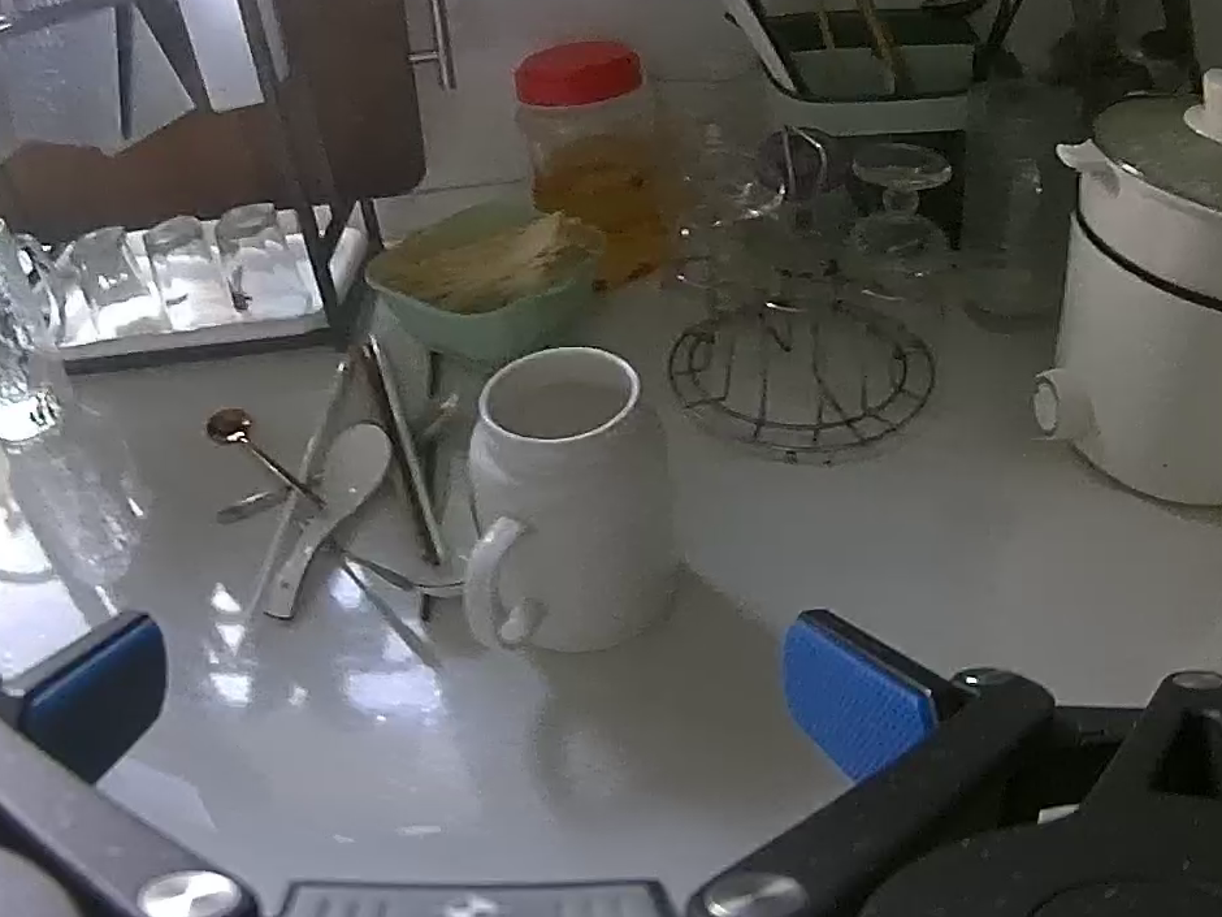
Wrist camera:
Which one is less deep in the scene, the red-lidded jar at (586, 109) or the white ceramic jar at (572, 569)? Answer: The white ceramic jar
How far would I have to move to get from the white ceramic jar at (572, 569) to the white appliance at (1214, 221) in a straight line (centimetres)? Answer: 34.1 centimetres
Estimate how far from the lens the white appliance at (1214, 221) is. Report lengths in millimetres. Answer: 339 millimetres
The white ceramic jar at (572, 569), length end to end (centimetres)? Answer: 14.0 centimetres
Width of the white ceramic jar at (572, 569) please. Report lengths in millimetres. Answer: 86 millimetres
